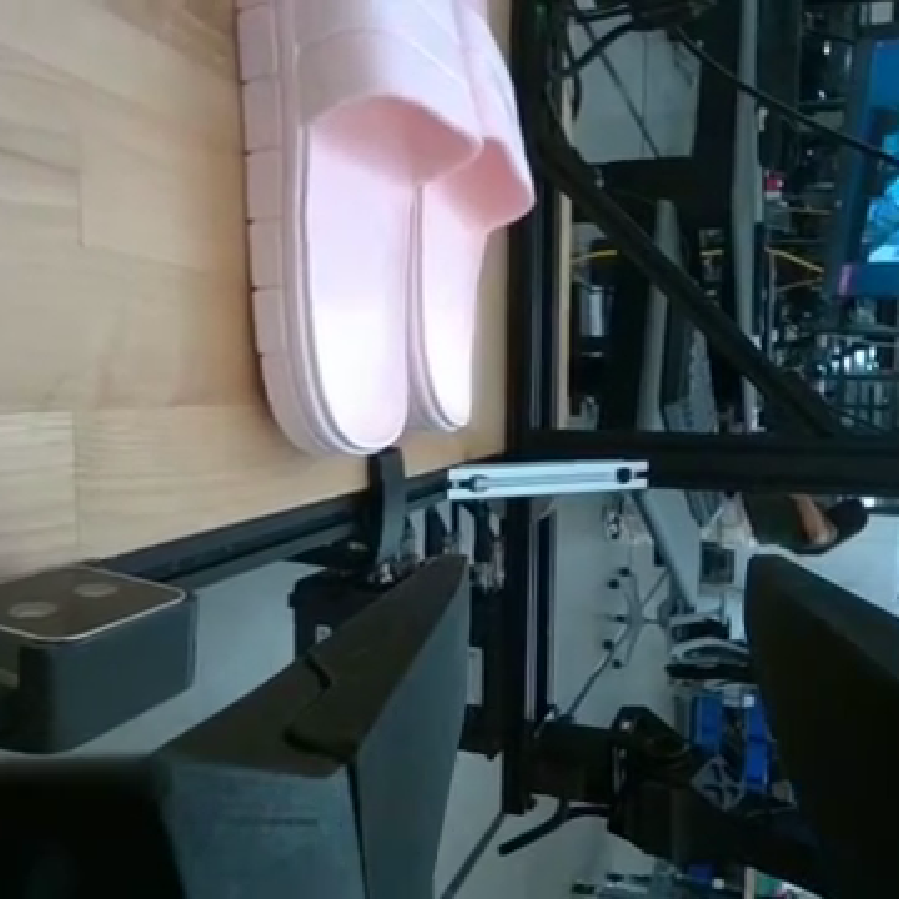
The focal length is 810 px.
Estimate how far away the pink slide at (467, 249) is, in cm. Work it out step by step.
Real size ≈ 19.4 cm
Edges: (436, 429), (502, 58)
Size in pixels = sqrt((502 - 436)^2 + (429 - 58)^2) = 377 px
Depth = focal length * real size / size in pixels = 810 * 19.4 / 377 = 41.7 cm
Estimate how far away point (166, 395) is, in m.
0.27
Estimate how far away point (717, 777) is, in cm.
60.3
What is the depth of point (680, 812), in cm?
59.6
